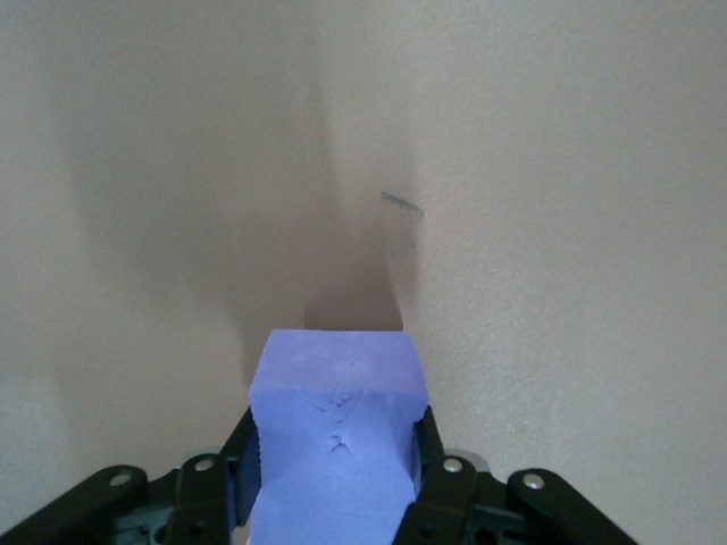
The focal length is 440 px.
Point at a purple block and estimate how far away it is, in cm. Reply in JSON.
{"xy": [339, 397], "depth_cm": 13.6}
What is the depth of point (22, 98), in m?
0.18
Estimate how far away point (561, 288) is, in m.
0.19
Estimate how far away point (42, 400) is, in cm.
21.5
